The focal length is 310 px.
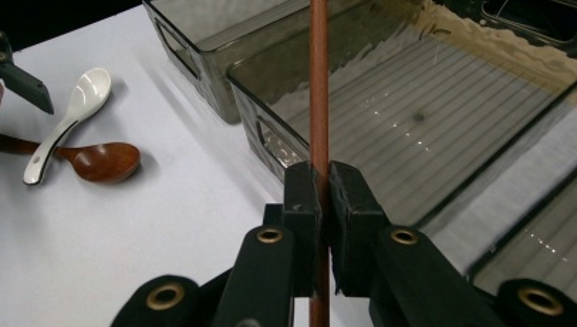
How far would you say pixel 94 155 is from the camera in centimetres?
26.0

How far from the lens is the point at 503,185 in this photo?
0.217m

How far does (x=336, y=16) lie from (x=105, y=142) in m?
0.233

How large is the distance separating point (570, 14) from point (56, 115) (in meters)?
0.473

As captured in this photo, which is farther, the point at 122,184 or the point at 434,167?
the point at 122,184

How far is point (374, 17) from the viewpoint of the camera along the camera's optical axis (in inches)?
10.49

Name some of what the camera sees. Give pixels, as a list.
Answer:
- chopstick (317,84)

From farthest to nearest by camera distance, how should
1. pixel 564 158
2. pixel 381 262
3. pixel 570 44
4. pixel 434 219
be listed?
pixel 570 44, pixel 564 158, pixel 434 219, pixel 381 262

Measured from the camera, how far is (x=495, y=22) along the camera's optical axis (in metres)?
0.290

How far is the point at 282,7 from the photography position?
0.397 metres

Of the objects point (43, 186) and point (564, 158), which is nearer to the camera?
point (564, 158)

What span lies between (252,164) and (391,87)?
0.150 m

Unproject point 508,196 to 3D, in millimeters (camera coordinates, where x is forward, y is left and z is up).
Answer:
(211, -151, -23)

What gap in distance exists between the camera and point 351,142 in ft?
0.837

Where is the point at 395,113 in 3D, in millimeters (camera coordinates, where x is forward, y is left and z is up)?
(270, -94, 44)

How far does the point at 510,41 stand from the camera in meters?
0.286

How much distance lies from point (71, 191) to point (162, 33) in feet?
0.555

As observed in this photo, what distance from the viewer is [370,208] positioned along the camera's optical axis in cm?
7.4
